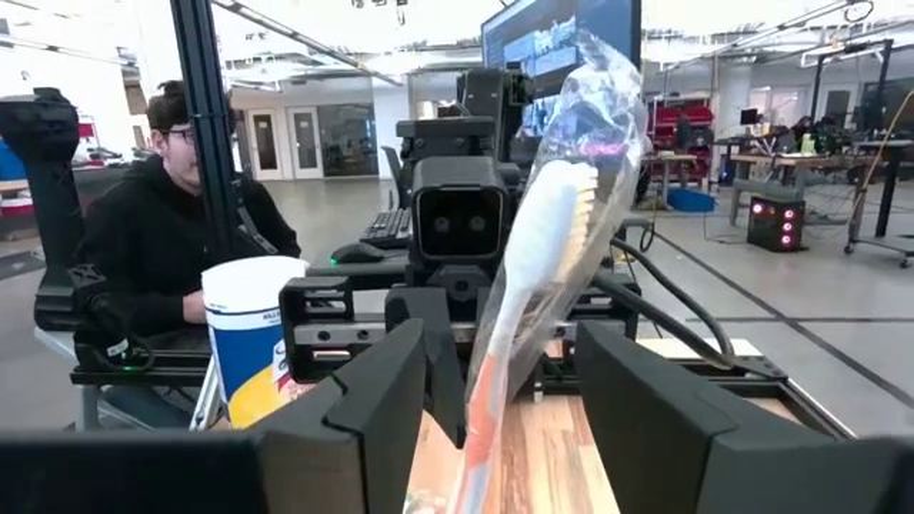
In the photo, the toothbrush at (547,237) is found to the right of the gripper.
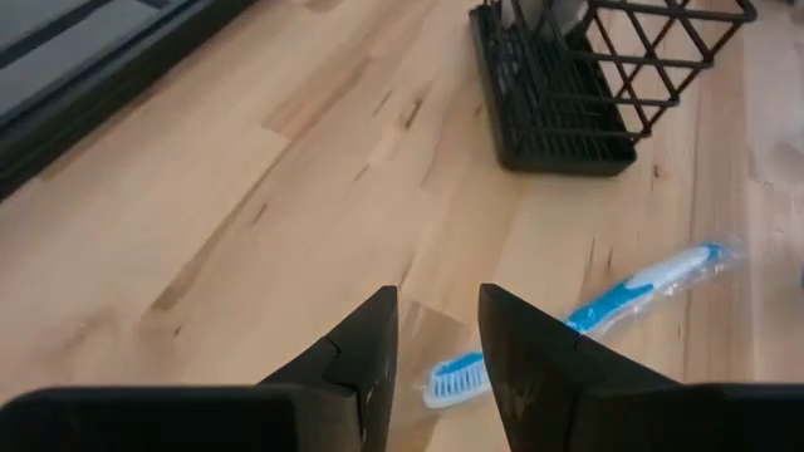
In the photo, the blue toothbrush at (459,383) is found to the right of the gripper.
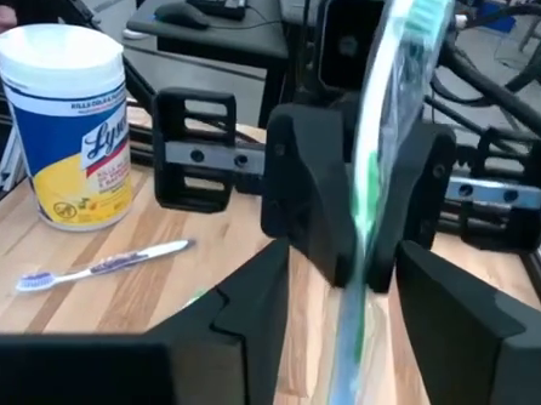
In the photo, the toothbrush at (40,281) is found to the left of the gripper.
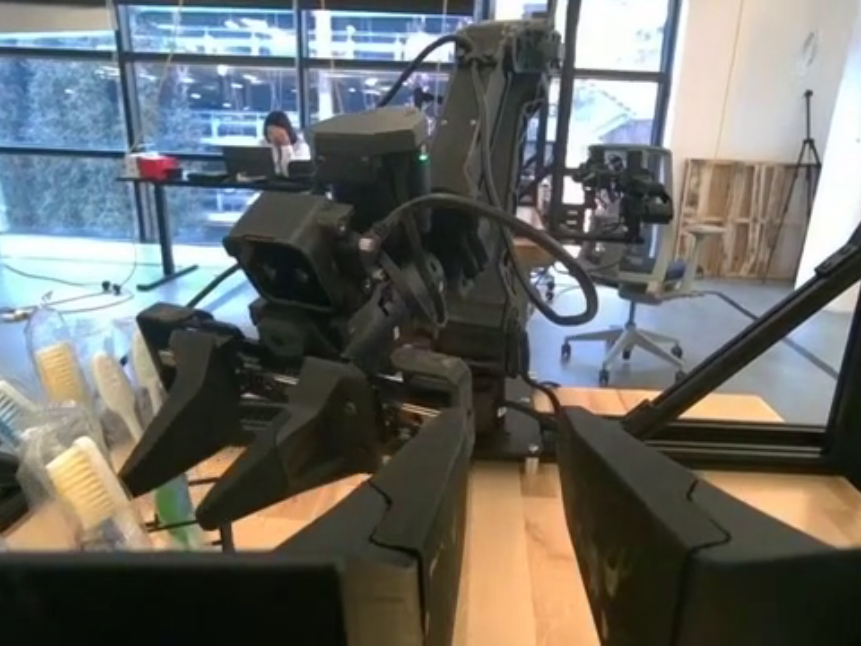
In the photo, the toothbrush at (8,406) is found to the left of the gripper.
